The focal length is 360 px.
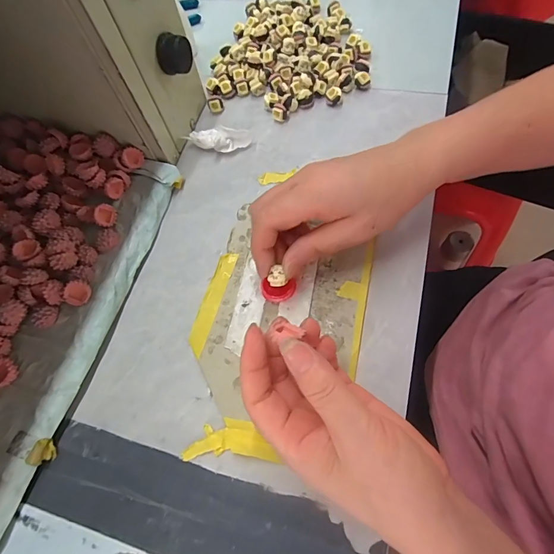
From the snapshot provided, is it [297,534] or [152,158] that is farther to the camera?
[152,158]

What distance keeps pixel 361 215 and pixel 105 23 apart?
8.67 inches

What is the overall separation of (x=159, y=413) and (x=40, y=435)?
8.1 cm

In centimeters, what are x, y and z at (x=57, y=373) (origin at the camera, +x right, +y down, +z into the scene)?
(-16.5, 7.2, 27.2)

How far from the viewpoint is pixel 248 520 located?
0.228 meters

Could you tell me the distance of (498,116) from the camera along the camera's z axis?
257 mm

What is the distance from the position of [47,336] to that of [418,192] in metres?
0.302

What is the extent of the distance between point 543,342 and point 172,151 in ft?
1.198

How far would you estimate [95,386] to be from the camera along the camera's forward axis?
0.277m

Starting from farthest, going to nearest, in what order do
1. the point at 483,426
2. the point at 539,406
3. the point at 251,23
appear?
the point at 251,23 → the point at 483,426 → the point at 539,406

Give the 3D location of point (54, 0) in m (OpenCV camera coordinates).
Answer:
(-0.141, -0.176, 0.230)

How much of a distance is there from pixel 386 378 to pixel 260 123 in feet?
0.919

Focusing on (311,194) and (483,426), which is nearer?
(311,194)

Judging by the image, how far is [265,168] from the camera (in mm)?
356

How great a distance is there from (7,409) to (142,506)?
12.5 cm

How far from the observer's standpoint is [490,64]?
0.732 metres

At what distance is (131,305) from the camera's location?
0.306 m

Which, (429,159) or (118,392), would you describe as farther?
(118,392)

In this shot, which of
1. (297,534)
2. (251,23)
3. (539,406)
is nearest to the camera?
(297,534)

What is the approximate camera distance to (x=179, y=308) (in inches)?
11.76

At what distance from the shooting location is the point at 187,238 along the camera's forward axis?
327 millimetres

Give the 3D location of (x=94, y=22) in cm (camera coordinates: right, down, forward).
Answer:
(-12.1, -16.9, 24.1)

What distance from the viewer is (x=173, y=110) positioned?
0.350 metres
